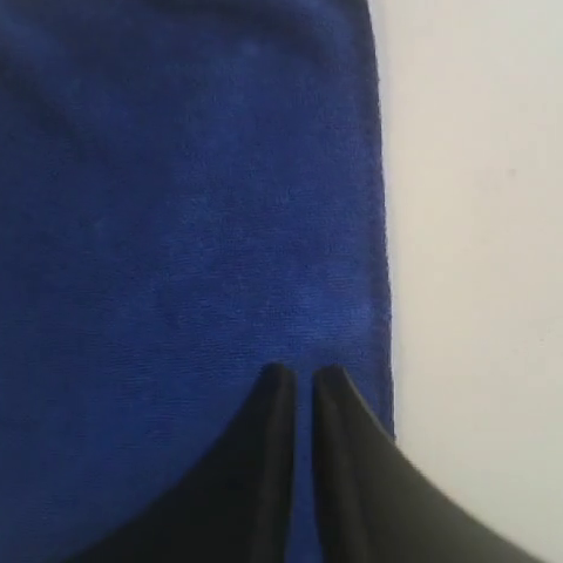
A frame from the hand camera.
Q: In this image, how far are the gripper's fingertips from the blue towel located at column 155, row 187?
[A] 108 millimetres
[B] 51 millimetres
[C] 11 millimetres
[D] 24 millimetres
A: [A] 108 millimetres
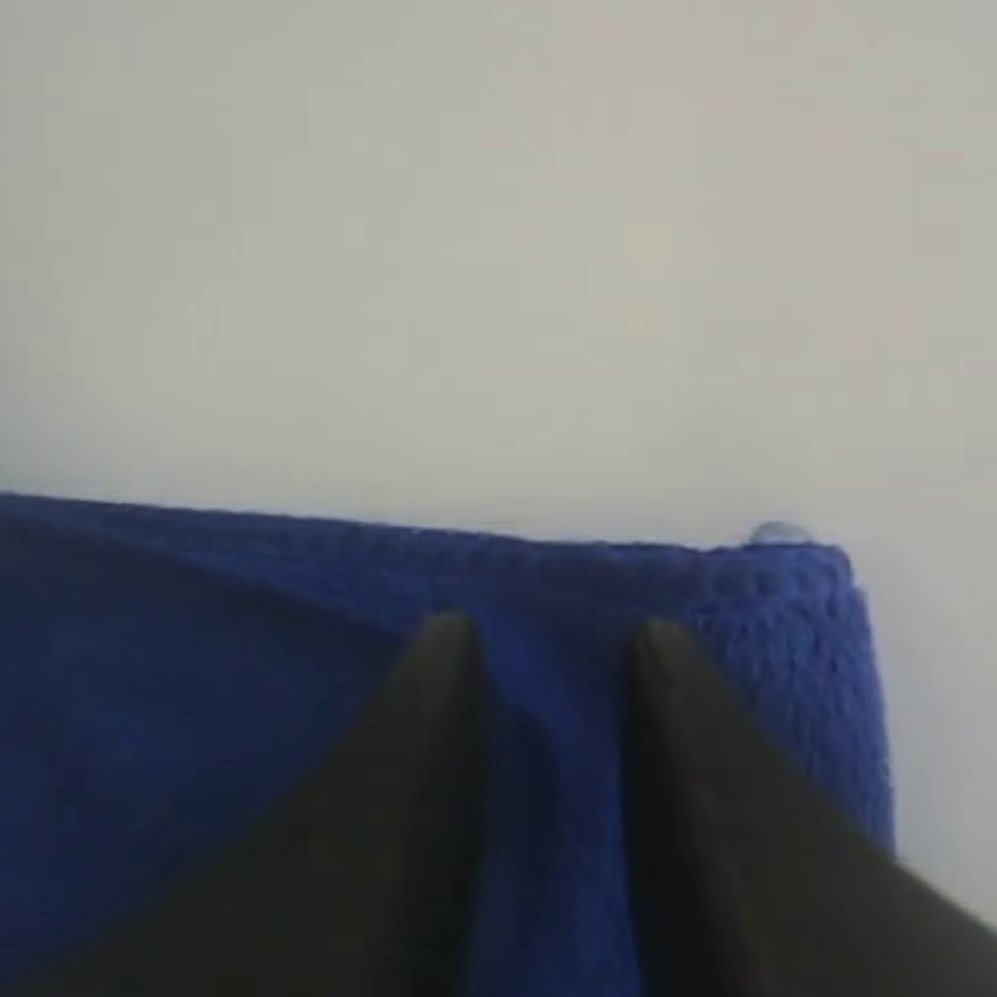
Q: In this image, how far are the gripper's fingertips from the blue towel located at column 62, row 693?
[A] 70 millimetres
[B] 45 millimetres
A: [A] 70 millimetres
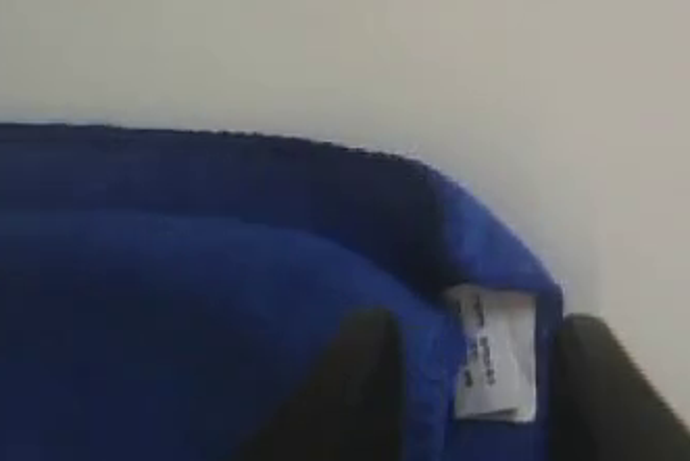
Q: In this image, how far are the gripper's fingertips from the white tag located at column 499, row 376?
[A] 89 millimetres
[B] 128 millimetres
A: [A] 89 millimetres
